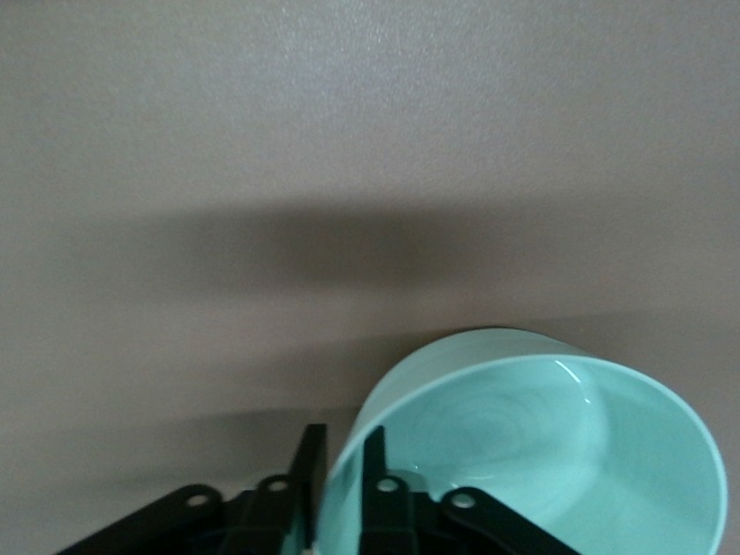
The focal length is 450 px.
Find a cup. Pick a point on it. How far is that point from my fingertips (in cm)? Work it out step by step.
Where the fingertips would meet: pixel (345, 451), depth ≈ 16.4 cm
Cup: pixel (567, 434), depth ≈ 16.6 cm
Forward = object depth - fingertip depth = 16.6 - 16.4 = 0.2 cm
Right of the fingertips ≈ 8.3 cm
Down from the fingertips ≈ -0.6 cm
Distance = √(forward² + right² + down²) = √(0.2² + 8.3² + (-0.6)²) = 8.3 cm
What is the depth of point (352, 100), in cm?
13.9
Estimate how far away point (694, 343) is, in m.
0.17
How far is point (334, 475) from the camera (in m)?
0.12
